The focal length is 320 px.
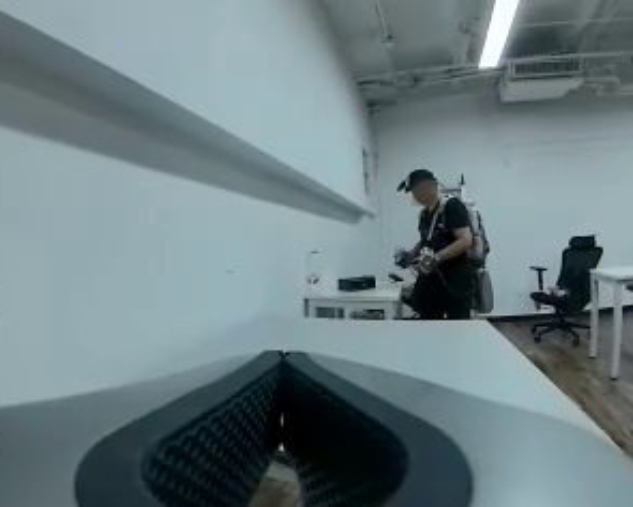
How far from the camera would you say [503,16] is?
1933 millimetres

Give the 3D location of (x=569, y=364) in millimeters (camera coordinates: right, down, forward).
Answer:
(2111, 985, 2382)

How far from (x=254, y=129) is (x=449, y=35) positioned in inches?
116.37

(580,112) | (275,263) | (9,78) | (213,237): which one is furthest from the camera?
(580,112)

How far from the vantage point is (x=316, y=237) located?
2327 mm

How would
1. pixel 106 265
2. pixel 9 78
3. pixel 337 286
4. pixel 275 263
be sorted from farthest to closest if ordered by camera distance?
pixel 337 286 → pixel 275 263 → pixel 106 265 → pixel 9 78

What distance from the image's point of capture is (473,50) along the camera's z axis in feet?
10.038

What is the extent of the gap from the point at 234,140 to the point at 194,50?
34.9 centimetres

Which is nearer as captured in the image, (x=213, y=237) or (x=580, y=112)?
(x=213, y=237)

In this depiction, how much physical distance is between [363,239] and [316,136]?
2.164 meters

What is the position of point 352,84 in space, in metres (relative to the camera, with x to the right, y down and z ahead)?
(0.425, -1.826, 3.248)

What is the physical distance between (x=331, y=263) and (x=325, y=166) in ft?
2.884

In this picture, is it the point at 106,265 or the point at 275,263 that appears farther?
the point at 275,263

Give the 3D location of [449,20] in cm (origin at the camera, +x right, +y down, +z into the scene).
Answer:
(137.1, -223.7, 260.9)

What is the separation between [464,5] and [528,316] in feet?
11.600

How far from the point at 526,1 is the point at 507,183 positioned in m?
2.105

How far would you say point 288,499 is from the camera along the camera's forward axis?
119.7cm

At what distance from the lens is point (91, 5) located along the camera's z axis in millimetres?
472

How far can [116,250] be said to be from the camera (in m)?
0.771

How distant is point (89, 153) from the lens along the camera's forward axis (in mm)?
673

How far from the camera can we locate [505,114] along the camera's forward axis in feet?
12.023

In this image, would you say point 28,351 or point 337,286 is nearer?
point 28,351

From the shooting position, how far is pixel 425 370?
83.5 centimetres
